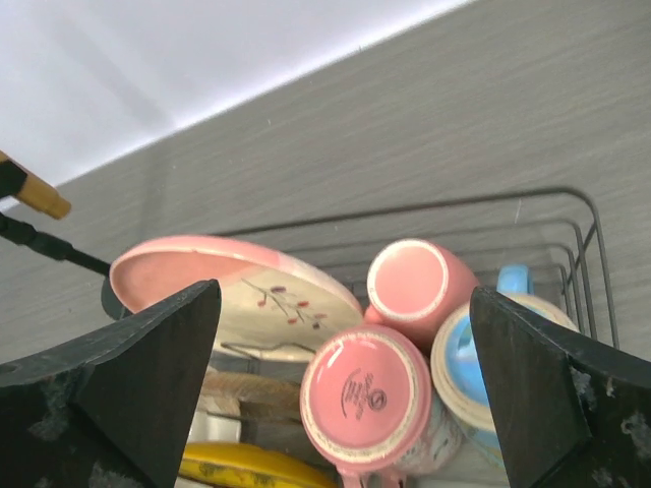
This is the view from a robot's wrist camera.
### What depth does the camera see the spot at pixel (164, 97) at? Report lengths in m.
Depth: 0.684m.

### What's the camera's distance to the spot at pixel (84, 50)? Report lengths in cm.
The spot at pixel (84, 50) sits about 61.2cm away.

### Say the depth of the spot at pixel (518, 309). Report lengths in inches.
I'd say 4.5in.

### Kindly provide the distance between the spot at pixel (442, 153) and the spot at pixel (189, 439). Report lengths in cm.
Just about 38.7cm.

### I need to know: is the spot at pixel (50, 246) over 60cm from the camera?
No.

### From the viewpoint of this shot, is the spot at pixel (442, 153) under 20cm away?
No.

